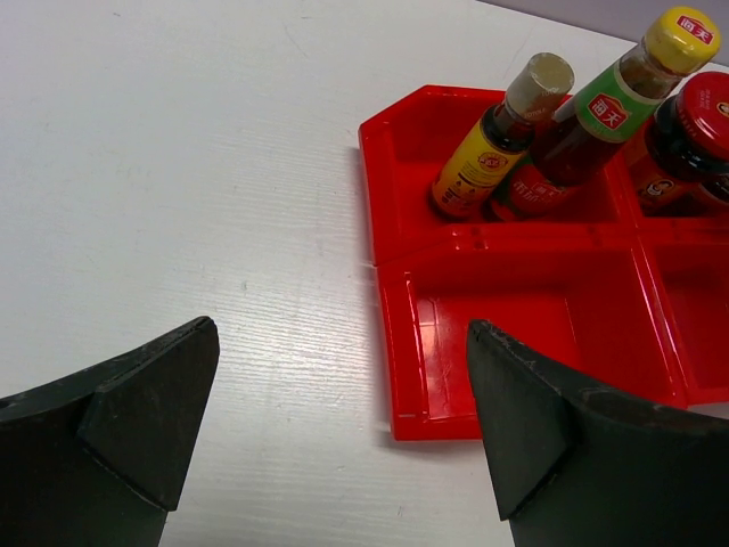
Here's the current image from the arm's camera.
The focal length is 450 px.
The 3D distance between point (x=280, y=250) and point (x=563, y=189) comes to 206mm.
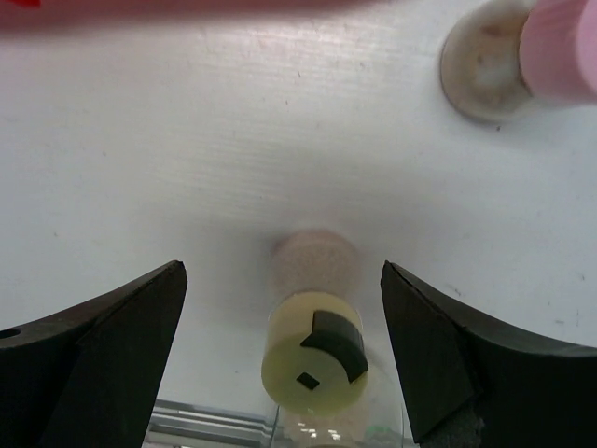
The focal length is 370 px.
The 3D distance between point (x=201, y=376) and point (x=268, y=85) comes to 224mm.
